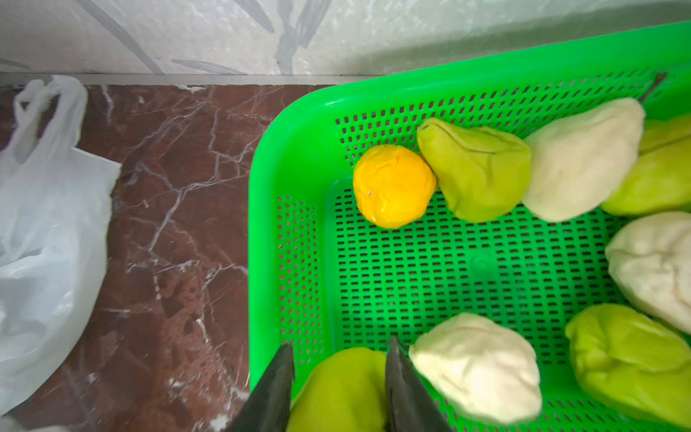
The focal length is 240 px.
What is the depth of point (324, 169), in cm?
23.5
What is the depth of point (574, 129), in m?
0.17
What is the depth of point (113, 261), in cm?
30.8
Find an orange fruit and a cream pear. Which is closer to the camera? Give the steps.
Orange fruit: at (393, 186), depth ≈ 19.2 cm
Cream pear: at (475, 366), depth ≈ 16.5 cm
Compare the depths: 16.5 < 19.2
Closer to the camera: cream pear
